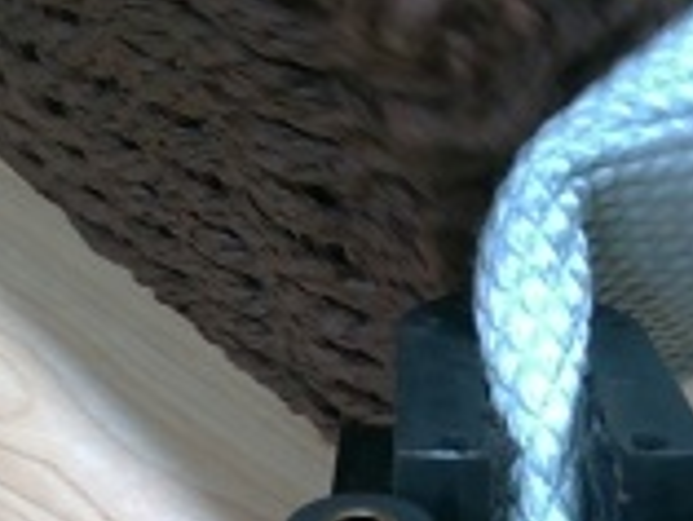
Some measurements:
> Can you tell if point (x=125, y=426) is more than 13 inches away from the camera?
Nope
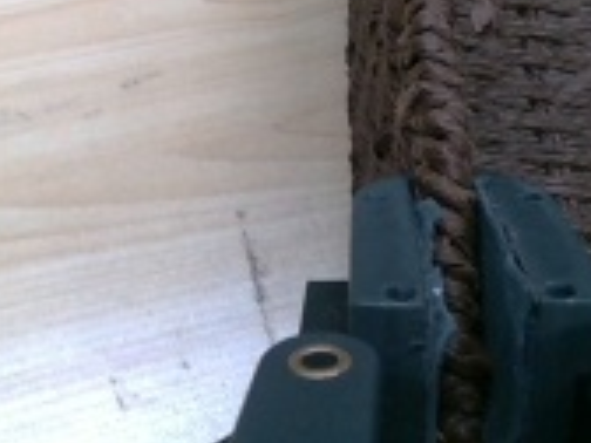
> Can you tell if point (x=529, y=47) is more than 20 inches away from the camera?
Nope
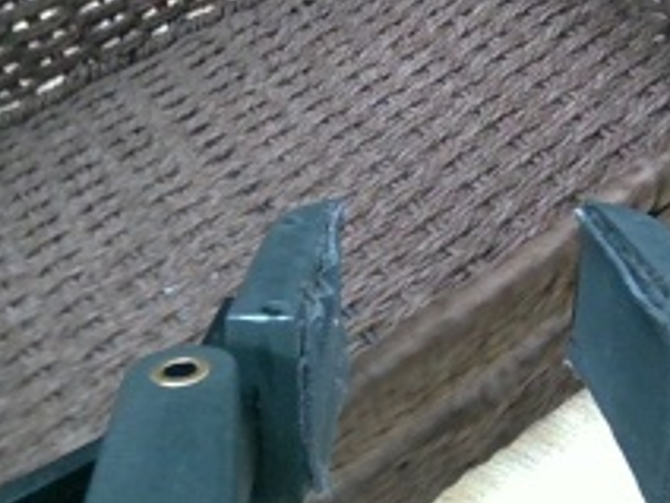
> Can you tell if point (x=529, y=359) is more than 2.9 inches away from the camera?
Yep
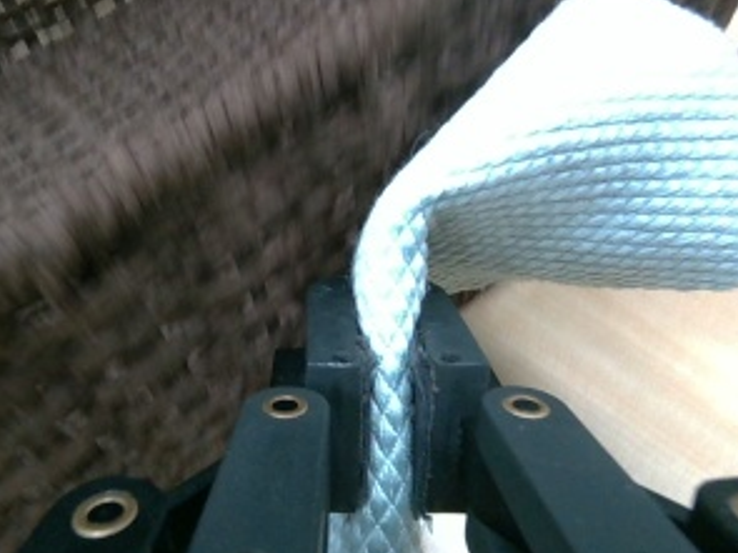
> Can you tell if point (x=486, y=476) is more than 2 inches away from the camera?
Yep
